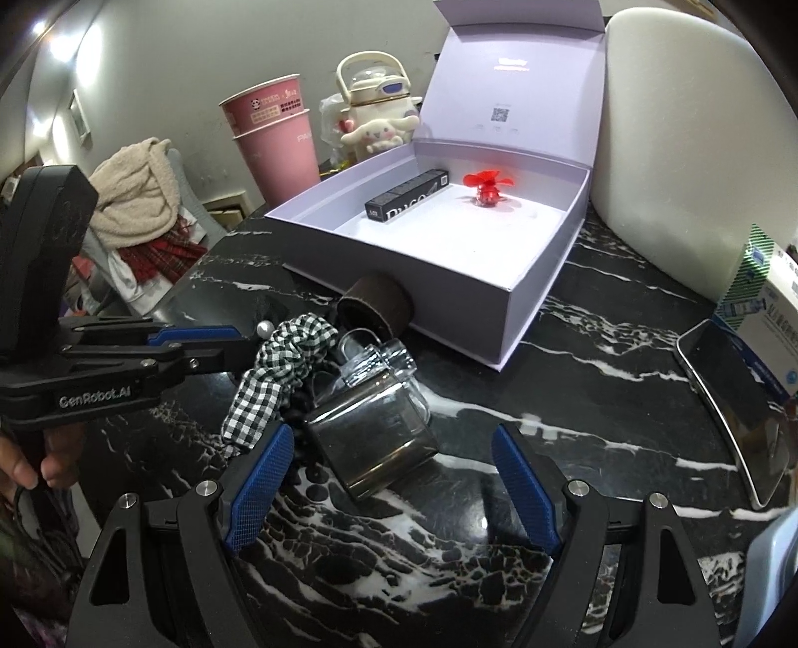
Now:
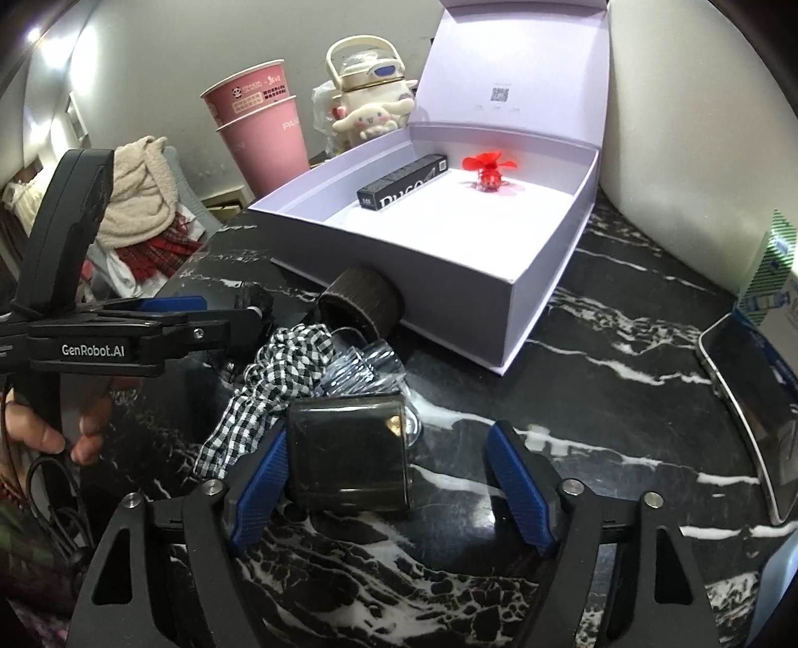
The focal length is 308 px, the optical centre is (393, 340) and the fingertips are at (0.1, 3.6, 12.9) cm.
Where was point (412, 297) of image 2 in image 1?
[420, 302]
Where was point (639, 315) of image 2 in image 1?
[621, 320]
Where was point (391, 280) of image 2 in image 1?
[403, 286]
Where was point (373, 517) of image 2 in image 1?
[389, 494]
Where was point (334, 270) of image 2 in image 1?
[347, 277]
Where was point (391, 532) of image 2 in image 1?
[405, 507]
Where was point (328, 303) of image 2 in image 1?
[347, 306]
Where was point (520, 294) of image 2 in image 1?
[516, 301]
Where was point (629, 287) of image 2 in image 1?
[614, 296]
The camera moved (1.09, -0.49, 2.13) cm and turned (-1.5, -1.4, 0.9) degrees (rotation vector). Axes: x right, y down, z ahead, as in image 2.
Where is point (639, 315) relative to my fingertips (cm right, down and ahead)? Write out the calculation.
Same point in image 1: (621, 320)
Lens distortion: too large to triangulate
Depth by eye ≈ 14.8 cm
Right of the camera ≈ 15.5 cm
Down from the camera ≈ -1.6 cm
From the fingertips = (right, down, depth) − fingertips = (15.5, -1.6, 14.8) − (0.1, 3.6, 12.9) = (15.4, -5.2, 1.9) cm
Between the fingers? no
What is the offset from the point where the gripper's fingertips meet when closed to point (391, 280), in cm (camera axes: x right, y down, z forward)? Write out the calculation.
Same point in image 1: (403, 286)
Lens distortion: small
Without the rotation = (403, 286) rotated by (1.5, 1.4, -0.9) degrees = (410, 277)
Disparity in x = 410 − 391 = 19 px
Pixels from centre = 410 − 393 = 17 px
Depth = (focal length × move right − pixels from centre × move ahead) ÷ disparity = (308 × 1.09 − 17 × 2.13) ÷ 19 = (335.72 − 36.21) ÷ 19 = 299.51 ÷ 19 = 15.8 cm
Right of the camera = (x − centre x) × depth ÷ focal length = (391 − 393) × 15.8 ÷ 308 = -0.1 cm
Down from the camera = (y − centre y) × depth ÷ focal length = (280 − 340) × 15.8 ÷ 308 = -3.1 cm
From the fingertips = (right, down, depth) − fingertips = (-0.1, -3.1, 15.8) − (0.1, 3.6, 12.9) = (-0.2, -6.7, 2.9) cm
Between the fingers? no
